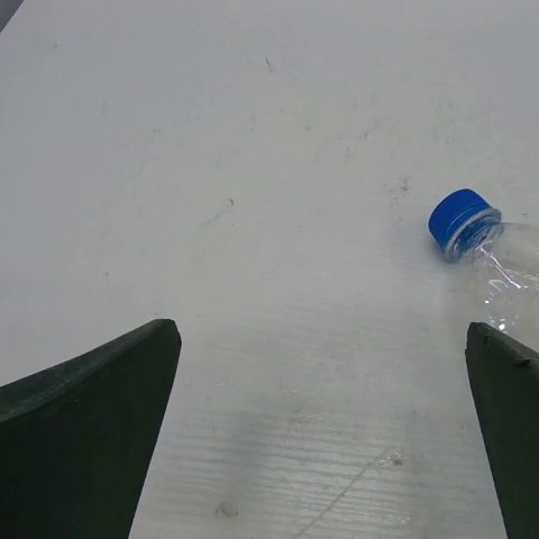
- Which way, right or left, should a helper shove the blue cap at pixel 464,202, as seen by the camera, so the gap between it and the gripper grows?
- right
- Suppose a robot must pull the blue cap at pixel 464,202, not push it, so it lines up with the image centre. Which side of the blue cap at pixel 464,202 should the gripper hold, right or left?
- left
